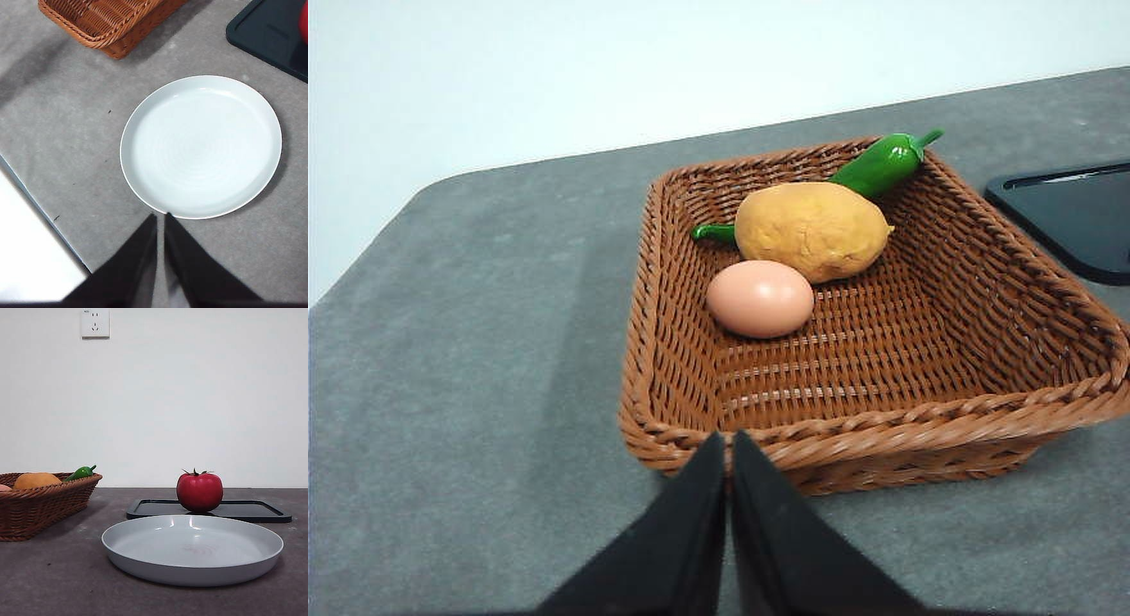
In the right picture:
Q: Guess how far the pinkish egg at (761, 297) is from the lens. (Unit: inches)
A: 12.1 inches
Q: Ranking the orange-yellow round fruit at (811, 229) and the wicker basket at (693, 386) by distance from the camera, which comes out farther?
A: the orange-yellow round fruit
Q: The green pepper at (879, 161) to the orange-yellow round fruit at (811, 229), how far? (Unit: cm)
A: 8.6 centimeters
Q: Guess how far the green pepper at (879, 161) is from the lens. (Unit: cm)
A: 38.1 centimeters
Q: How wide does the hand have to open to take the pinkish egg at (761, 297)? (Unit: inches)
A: 2.3 inches
